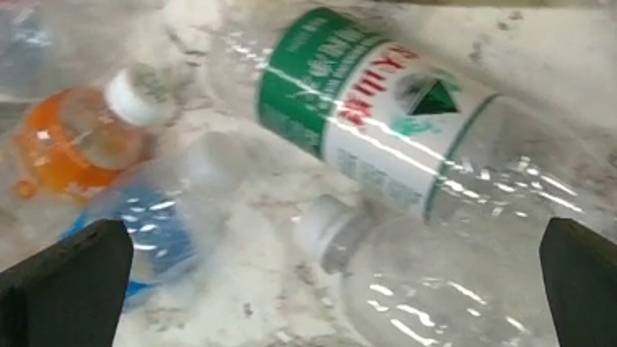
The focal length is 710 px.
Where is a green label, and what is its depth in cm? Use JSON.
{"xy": [326, 43], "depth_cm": 29.7}
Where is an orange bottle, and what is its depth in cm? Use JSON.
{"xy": [0, 217], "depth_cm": 40.2}
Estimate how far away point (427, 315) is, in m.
0.341
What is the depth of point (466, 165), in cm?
27.0
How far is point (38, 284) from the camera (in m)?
0.108
